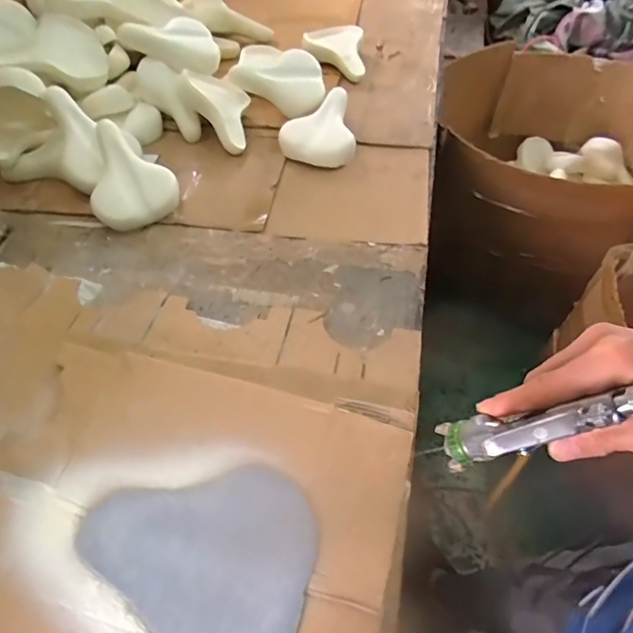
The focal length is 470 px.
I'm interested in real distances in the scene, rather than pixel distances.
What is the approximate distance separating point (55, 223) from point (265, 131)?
0.590m

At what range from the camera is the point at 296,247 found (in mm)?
1053

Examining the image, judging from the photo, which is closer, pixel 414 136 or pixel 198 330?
pixel 198 330

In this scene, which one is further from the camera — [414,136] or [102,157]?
[414,136]

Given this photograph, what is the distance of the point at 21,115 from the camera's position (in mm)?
1181

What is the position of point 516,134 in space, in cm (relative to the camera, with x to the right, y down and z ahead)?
(89.8, -81.7, 211.7)

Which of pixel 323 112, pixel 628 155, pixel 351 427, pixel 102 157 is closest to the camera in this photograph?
pixel 351 427

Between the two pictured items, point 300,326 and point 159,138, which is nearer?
point 300,326

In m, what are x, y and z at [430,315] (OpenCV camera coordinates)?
(0.417, -0.003, 1.726)

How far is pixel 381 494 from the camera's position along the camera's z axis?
646 mm

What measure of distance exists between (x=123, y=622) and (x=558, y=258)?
1.403m

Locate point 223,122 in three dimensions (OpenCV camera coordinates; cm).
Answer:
(-24.3, -50.4, 122.7)

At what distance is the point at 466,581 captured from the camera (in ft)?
3.862

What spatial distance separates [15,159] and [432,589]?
1.539 meters

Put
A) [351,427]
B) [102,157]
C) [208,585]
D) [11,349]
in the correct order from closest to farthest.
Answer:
[208,585] < [351,427] < [11,349] < [102,157]

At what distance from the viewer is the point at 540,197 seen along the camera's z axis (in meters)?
1.303

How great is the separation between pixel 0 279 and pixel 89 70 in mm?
754

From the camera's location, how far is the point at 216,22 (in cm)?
159.5

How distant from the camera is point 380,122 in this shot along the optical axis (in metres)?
1.315

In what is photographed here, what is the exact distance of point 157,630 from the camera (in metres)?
0.572

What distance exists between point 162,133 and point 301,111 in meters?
0.399

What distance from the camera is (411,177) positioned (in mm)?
1186

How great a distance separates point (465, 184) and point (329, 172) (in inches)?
18.74
